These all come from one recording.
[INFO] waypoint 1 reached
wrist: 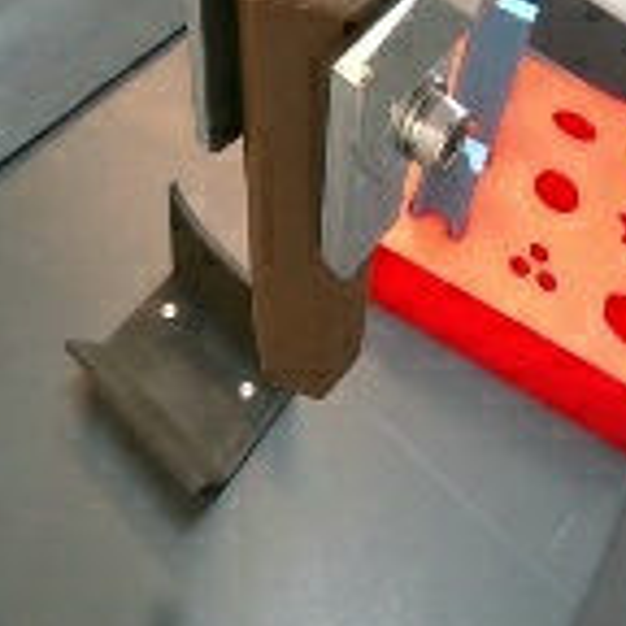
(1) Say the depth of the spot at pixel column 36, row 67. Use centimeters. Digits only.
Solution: 57.0
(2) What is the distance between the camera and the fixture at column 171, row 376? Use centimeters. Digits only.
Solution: 47.1
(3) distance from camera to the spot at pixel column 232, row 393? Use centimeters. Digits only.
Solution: 47.0
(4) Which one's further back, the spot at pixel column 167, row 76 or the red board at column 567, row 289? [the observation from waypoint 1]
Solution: spot at pixel column 167, row 76
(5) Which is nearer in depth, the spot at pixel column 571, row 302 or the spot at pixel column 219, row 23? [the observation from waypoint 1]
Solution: spot at pixel column 219, row 23
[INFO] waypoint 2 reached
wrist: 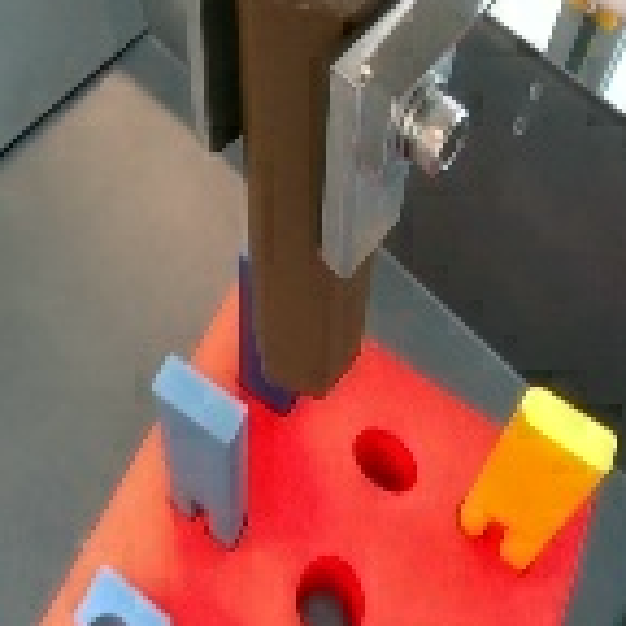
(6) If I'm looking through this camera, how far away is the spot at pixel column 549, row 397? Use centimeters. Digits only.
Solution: 30.2
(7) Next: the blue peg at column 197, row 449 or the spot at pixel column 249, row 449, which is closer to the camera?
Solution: blue peg at column 197, row 449
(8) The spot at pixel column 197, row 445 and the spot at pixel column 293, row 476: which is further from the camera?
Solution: spot at pixel column 293, row 476
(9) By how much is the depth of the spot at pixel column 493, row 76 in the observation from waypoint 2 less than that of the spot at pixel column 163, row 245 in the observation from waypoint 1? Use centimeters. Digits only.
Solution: 13.8
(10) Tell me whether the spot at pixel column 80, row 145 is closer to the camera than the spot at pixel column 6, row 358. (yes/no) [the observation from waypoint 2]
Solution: No.
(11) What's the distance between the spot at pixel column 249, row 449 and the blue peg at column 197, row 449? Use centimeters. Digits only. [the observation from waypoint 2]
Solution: 8.8
